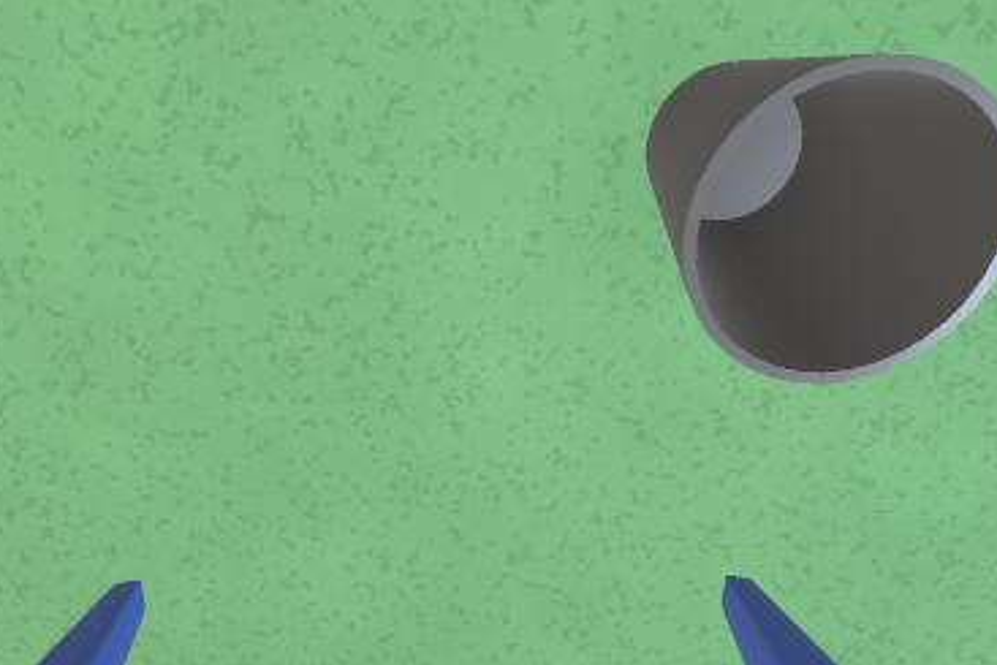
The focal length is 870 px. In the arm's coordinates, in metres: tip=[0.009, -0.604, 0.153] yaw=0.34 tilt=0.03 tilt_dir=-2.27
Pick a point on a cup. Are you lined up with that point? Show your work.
Cup: at (835, 207)
Going straight down, the gripper lands at: (444, 259)
Gap right in the picture ≈ 0.116 m
Gap up in the picture ≈ 0.027 m
Picture right, in the arm's axes = (cos(yaw), sin(yaw)) = (cos(0.34), sin(0.34)) = (0.943, 0.333)
Picture up, in the arm's axes = (-sin(yaw), cos(yaw)) = (-0.333, 0.943)
Move = gap right × picture right + gap up × picture up = 0.116 × (0.943, 0.333) + 0.027 × (-0.333, 0.943) = (0.100, 0.064) m
Target = tip + move = (0.009, -0.604) + (0.100, 0.064) = (0.109, -0.540) m
Distance to move = √(0.100² + 0.064²) = 0.119 m
Lined up (within 0.02 m)? 0.119 ≥ 0.02, so no
